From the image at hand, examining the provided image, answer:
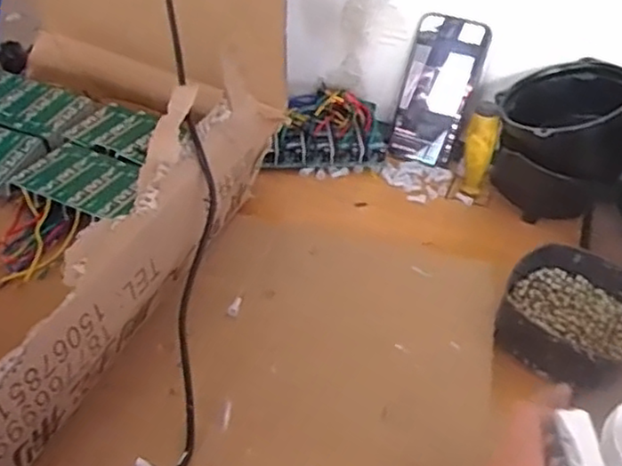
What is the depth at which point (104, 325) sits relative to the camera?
463 mm

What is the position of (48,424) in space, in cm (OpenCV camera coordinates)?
(-17.9, 13.1, 43.8)

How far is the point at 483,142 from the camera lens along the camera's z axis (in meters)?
0.714

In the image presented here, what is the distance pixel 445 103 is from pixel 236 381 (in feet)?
1.383

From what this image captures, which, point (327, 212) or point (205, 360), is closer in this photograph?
point (205, 360)

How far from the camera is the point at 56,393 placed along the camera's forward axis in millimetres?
432

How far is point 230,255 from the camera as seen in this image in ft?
2.101

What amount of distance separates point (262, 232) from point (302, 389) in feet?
0.633

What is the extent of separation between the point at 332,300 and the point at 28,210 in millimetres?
288

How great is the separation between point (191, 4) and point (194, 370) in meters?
0.308

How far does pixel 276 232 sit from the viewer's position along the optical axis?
2.212ft

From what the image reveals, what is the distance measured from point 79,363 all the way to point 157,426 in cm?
8.5

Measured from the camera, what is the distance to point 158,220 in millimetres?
502

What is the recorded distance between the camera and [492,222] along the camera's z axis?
72.3 cm

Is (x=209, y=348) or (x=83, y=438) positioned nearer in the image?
(x=83, y=438)

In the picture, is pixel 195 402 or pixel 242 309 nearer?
pixel 195 402

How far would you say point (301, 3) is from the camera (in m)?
0.820

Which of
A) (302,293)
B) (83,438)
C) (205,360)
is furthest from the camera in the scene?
(302,293)

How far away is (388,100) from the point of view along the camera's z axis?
2.785 ft

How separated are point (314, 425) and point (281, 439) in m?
0.029

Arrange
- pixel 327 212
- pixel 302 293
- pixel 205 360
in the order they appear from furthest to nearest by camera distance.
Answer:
1. pixel 327 212
2. pixel 302 293
3. pixel 205 360

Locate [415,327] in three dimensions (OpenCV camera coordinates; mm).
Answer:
(91, 84, 587)

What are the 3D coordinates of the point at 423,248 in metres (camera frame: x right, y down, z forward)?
(0.112, 0.016, 0.676)
